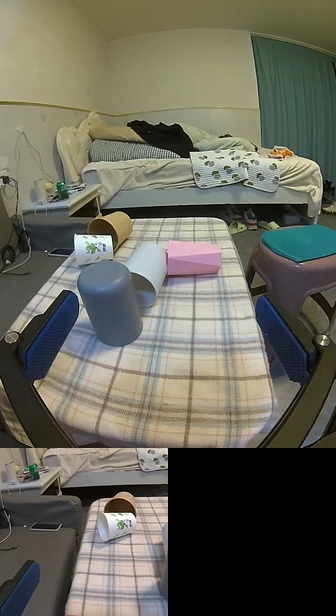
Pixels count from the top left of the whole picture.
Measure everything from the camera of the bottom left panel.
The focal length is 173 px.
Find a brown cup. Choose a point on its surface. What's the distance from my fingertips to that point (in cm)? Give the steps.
Where the fingertips would meet: at (106, 559), depth ~ 13.1 cm
Brown cup: at (120, 501), depth ~ 46.5 cm
Forward = object depth - fingertip depth = 46.5 - 13.1 = 33.4 cm
Right of the fingertips ~ 3.8 cm
Down from the fingertips ~ -6.9 cm
Total distance = sqrt(forward**2 + right**2 + down**2) = sqrt(33.4**2 + 3.8**2 + (-6.9)**2) = 34.3 cm
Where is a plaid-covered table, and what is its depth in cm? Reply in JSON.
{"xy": [127, 602], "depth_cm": 26.4}
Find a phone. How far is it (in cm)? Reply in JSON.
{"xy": [44, 526], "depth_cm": 86.1}
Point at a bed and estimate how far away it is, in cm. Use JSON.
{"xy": [127, 462], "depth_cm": 150.8}
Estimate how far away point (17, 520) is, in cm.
88.6
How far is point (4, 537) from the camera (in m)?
0.783
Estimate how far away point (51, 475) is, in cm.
123.1
